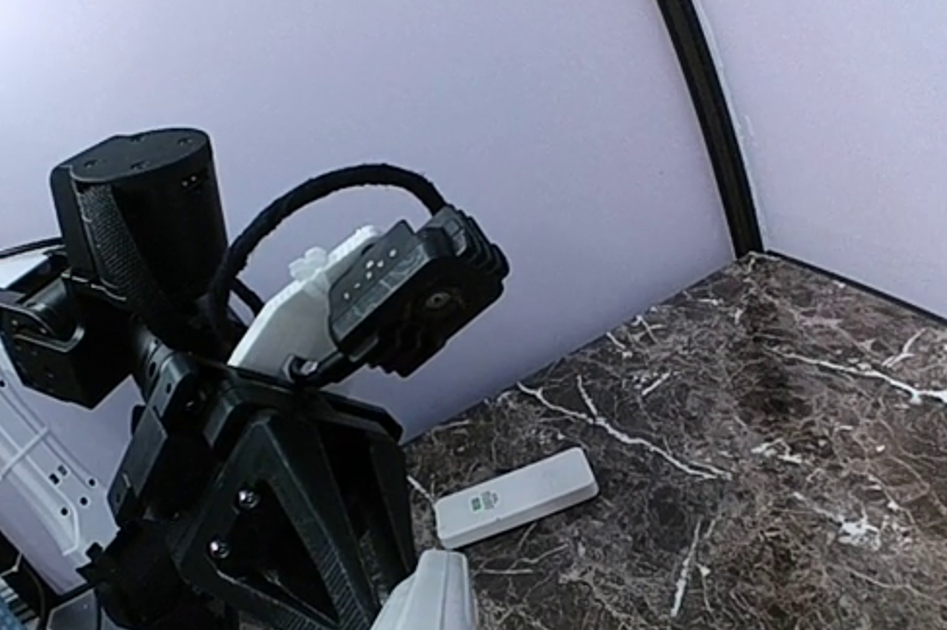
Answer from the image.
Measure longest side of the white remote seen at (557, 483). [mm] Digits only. 136
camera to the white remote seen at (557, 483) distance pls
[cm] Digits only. 53.0
